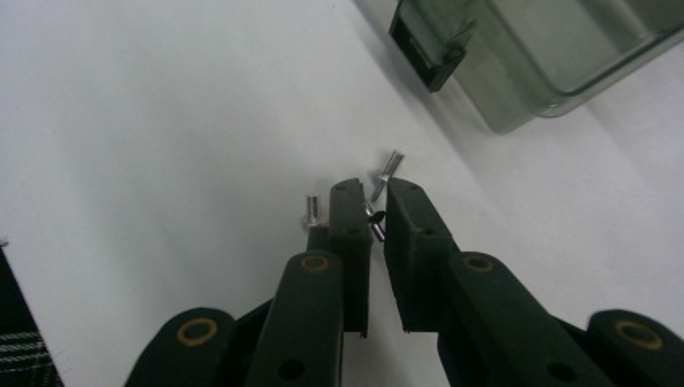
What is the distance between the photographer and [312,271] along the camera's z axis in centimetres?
7.0

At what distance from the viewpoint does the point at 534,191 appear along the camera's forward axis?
0.119m

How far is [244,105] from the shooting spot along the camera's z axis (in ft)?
0.426

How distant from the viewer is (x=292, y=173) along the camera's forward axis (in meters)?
0.126

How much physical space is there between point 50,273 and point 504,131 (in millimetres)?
172

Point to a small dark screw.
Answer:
(375, 224)

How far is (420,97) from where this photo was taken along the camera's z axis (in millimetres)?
125

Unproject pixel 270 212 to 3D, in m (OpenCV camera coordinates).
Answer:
(-0.025, 0.006, 0.126)

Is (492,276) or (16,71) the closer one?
(492,276)

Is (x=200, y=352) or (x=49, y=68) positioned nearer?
(x=200, y=352)

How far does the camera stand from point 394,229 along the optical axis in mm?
92

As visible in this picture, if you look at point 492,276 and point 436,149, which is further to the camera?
point 436,149

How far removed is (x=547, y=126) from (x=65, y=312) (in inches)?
7.35

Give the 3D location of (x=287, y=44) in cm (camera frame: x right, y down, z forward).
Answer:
(-2.0, -5.6, 13.0)

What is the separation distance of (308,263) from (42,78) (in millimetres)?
142

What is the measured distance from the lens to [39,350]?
5.13 inches

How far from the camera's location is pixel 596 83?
0.257 ft

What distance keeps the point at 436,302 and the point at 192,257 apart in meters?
0.090
